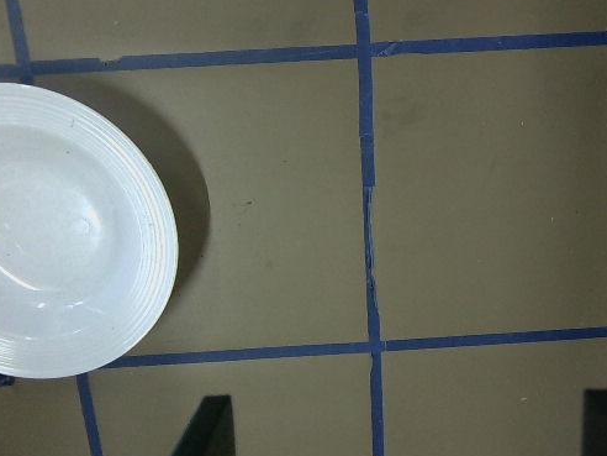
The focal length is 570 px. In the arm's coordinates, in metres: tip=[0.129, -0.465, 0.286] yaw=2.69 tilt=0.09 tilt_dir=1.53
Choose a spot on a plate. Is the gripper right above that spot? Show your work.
Plate: pixel (72, 240)
Spot straight below the gripper: (364, 200)
Offset right in the image ≈ -0.224 m
Offset up in the image ≈ -0.024 m
Image right, in the arm's axes = (cos(yaw), sin(yaw)) = (cos(2.69), sin(2.69)) = (-0.900, 0.436)
Image up, in the arm's axes = (-sin(yaw), cos(yaw)) = (-0.436, -0.900)
Move = offset right × image right + offset up × image up = -0.224 × (-0.900, 0.436) + (-0.024) × (-0.436, -0.900) = (0.212, -0.076) m
Target = tip + move = (0.129, -0.465) + (0.212, -0.076) = (0.341, -0.541) m
Distance to move = √(0.212² + (-0.076)²) = 0.225 m
Lined up (within 0.02 m)? 0.225 ≥ 0.02, so no
